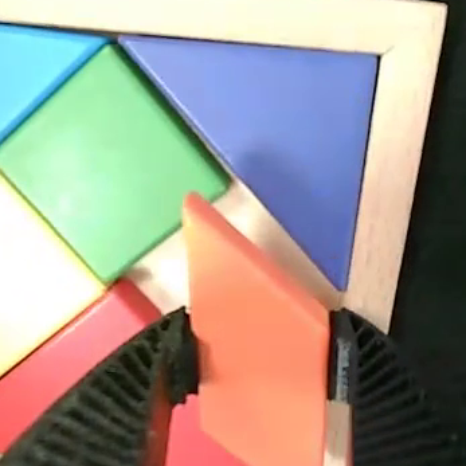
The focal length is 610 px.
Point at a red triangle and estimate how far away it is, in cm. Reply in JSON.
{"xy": [62, 368], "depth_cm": 14.6}
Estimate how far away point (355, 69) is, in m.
0.116
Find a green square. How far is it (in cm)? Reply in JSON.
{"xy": [108, 160], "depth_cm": 12.8}
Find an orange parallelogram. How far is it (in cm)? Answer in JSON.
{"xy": [255, 392], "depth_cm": 12.5}
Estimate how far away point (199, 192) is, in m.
0.127
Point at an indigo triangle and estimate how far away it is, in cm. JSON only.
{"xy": [269, 112], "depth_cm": 12.1}
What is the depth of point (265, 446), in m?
0.131
